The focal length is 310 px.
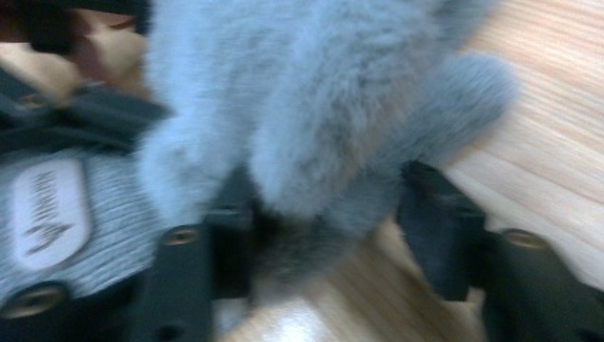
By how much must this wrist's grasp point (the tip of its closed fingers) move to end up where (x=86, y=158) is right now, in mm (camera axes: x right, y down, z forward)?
(-90, -11, 3)

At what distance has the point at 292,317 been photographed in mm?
109

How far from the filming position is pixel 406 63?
0.071 meters

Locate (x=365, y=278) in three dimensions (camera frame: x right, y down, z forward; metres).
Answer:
(0.022, 0.037, 0.106)

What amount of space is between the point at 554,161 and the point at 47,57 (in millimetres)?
283

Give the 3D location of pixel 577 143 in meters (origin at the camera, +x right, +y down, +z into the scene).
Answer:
(0.090, -0.009, 0.100)

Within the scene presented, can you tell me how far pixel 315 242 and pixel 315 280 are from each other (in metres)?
0.026

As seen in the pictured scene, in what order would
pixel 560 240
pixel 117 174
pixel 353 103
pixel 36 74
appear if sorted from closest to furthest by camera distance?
1. pixel 353 103
2. pixel 560 240
3. pixel 117 174
4. pixel 36 74

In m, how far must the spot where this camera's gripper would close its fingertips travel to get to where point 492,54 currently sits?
0.083

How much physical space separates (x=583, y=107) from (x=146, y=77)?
7.77 inches

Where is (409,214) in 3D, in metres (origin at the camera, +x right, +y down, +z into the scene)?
(0.029, 0.012, 0.082)

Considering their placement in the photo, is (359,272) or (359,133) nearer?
(359,133)

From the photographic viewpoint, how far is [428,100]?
91mm

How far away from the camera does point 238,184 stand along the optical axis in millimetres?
81

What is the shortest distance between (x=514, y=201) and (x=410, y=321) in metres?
0.052

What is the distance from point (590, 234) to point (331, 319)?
83 millimetres

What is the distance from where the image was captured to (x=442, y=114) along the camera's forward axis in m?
0.090

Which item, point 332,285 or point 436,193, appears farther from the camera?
point 332,285

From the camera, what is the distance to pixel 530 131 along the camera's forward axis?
106mm

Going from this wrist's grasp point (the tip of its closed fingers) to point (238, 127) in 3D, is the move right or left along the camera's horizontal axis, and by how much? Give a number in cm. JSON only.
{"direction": "left", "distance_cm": 2.6}

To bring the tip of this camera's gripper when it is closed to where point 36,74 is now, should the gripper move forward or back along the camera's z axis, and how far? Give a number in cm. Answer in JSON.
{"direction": "forward", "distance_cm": 9.0}

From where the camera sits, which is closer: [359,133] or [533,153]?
[359,133]

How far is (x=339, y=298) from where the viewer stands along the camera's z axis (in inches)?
4.17

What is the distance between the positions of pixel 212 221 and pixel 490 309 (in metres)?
0.060

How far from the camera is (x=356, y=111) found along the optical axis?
0.236 ft

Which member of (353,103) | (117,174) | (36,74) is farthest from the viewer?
(36,74)

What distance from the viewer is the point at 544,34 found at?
4.53 inches
